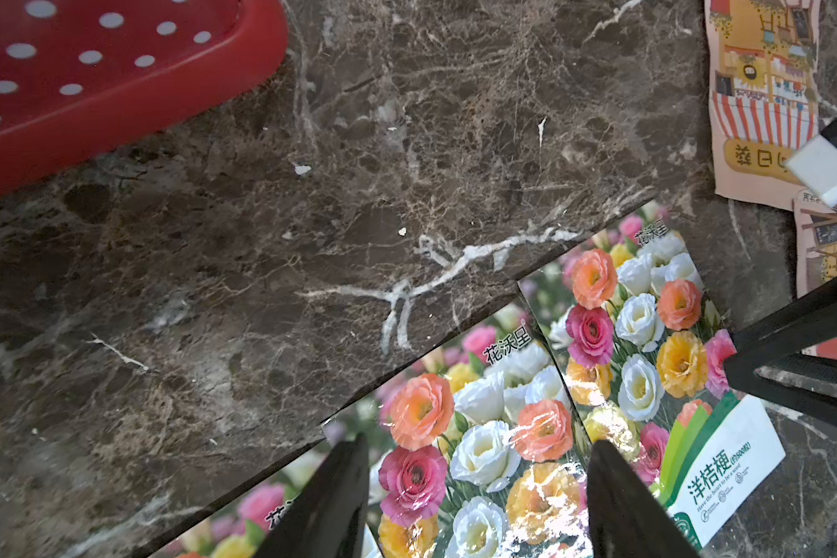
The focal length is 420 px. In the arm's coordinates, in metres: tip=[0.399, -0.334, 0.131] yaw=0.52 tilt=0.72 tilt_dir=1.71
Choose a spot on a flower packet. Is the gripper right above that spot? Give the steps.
Flower packet: at (640, 344)
Spot straight below the gripper: (401, 386)
Offset right in the image ~ 0.141 m
Offset up in the image ~ 0.015 m
Image right, in the arm's axes = (cos(yaw), sin(yaw)) = (cos(0.52), sin(0.52)) = (0.868, 0.497)
Image up, in the arm's axes = (-sin(yaw), cos(yaw)) = (-0.497, 0.868)
Move = offset right * image right + offset up * image up = 0.141 * (0.868, 0.497) + 0.015 * (-0.497, 0.868) = (0.115, 0.083) m
Target = tip + move = (0.399, -0.334) + (0.115, 0.083) = (0.514, -0.251) m
Length of the move = sqrt(0.115**2 + 0.083**2) = 0.142 m
Lined up (within 0.02 m)? 0.142 >= 0.02, so no
